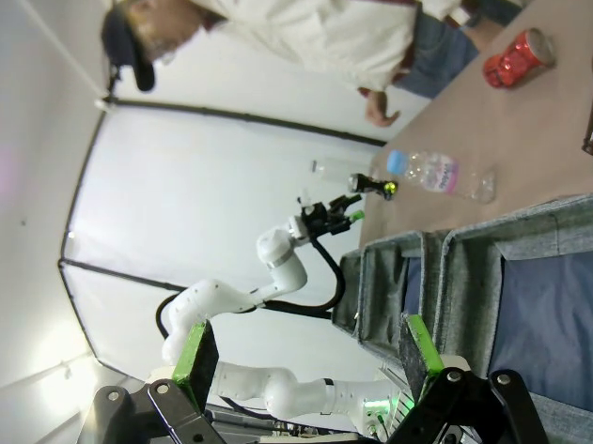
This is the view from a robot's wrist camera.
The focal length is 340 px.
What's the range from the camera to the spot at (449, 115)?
0.63 meters

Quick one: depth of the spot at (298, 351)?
1.51 meters

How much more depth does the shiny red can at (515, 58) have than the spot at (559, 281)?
0.06 meters

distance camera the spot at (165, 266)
1.49 meters

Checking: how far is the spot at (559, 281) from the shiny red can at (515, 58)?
0.28 meters

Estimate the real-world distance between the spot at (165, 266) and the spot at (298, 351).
0.73 meters

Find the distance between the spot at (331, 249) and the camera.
1.60 meters

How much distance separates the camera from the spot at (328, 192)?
1.66 meters

